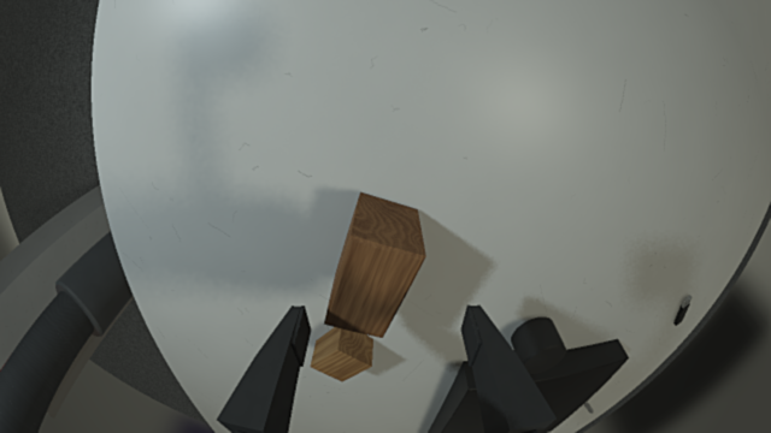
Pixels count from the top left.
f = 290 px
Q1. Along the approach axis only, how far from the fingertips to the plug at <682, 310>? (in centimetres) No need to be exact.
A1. about 3 centimetres

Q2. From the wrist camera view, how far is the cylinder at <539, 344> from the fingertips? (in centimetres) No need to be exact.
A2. about 12 centimetres

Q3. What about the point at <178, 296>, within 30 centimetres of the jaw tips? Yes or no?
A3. yes

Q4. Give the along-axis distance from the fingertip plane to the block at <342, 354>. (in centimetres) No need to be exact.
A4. about 2 centimetres

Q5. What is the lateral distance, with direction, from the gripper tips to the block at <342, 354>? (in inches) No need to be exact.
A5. 1 inch left

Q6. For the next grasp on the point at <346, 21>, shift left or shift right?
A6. left

